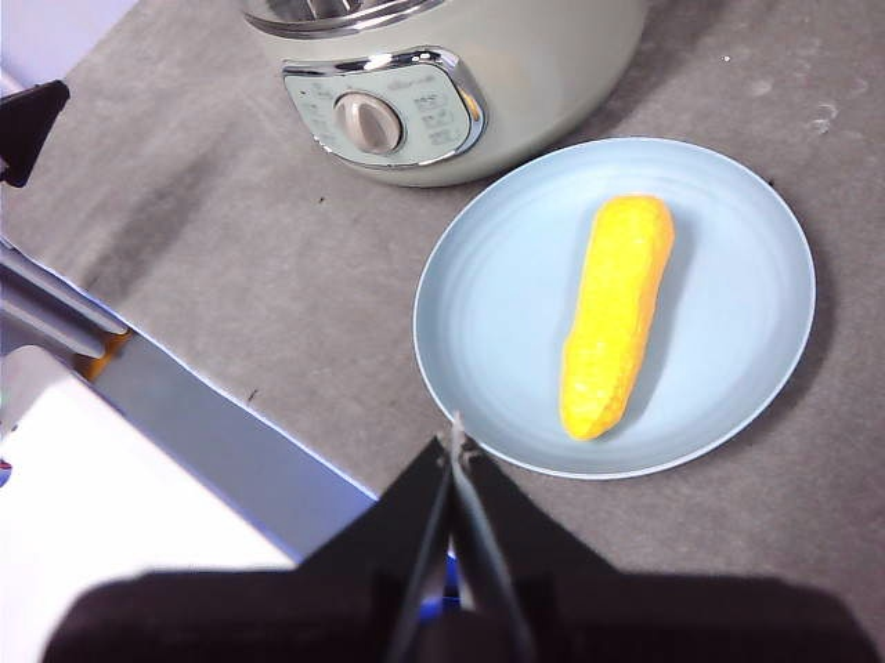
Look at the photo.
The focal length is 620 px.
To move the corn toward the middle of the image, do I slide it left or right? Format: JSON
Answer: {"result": "left"}
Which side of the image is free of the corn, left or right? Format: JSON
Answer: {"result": "left"}
